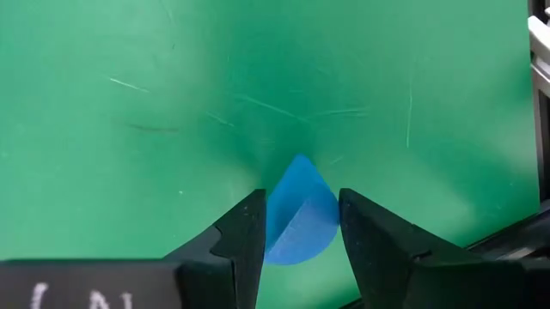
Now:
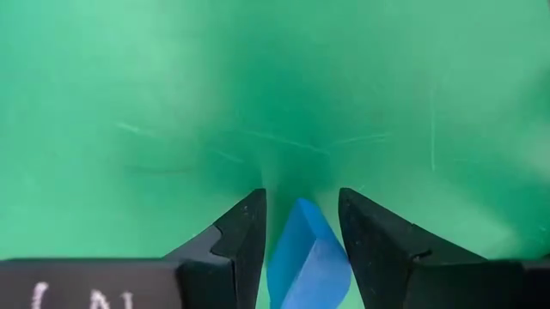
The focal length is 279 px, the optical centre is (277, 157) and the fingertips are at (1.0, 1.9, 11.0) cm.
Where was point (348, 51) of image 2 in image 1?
[336, 26]
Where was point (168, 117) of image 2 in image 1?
[161, 75]
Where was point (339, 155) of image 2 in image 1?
[321, 126]
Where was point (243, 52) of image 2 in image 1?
[237, 18]
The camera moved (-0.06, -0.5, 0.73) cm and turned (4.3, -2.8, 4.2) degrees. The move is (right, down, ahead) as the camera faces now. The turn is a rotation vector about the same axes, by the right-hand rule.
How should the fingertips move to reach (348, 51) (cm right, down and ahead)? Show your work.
Match in image 1: (336, 26)
Lens distortion: small
Corrected for the turn = (336, 26) rotated by (-4.3, 2.8, -4.2) degrees = (339, 45)
Shift in x = 339 - 348 = -9 px, too small to triangulate
Depth by eye ≈ 10.2 cm
Right of the camera = (x - centre x) × depth / focal length = (348 - 277) × 10.2 / 279 = 2.6 cm
Down from the camera = (y - centre y) × depth / focal length = (51 - 157) × 10.2 / 279 = -3.9 cm
From the fingertips = (right, down, depth) - fingertips = (2.6, -3.9, 10.2) - (1.0, 1.9, 11.0) = (1.6, -5.8, -0.8) cm
Between the fingers? no
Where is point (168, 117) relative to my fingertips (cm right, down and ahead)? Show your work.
Match in image 1: (161, 75)
Lens distortion: small
Corrected for the turn = (161, 75) rotated by (-4.3, 2.8, -4.2) degrees = (174, 106)
Shift in y = 106 - 117 = -11 px
Pixels from centre = 106 - 157 = -51 px
Depth = (focal length × move down - pixels from centre × move ahead) / shift = (279 × (-0.5) - (-51) × 0.73) / (-11) = (-139.5 - (-37.23)) / (-11) = -102.27 / (-11) = 9.3 cm
Right of the camera = (x - centre x) × depth / focal length = (168 - 277) × 9.3 / 279 = -3.6 cm
Down from the camera = (y - centre y) × depth / focal length = (117 - 157) × 9.3 / 279 = -1.3 cm
From the fingertips = (right, down, depth) - fingertips = (-3.6, -1.3, 9.3) - (1.0, 1.9, 11.0) = (-4.6, -3.2, -1.7) cm
Between the fingers? no
